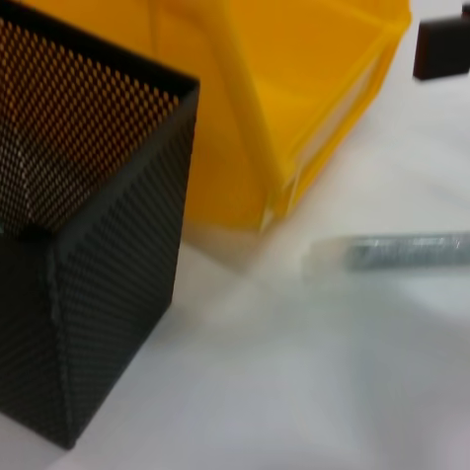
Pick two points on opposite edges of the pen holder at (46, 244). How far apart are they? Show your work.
Physical span ≈ 12.8 cm
Edge pixels: (8, 415), (60, 22)
Apparent span = √((60 − 8)² + (415 − 22)²) = 396 px
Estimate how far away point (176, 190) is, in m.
0.186
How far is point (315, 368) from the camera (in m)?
0.237
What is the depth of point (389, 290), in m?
0.266
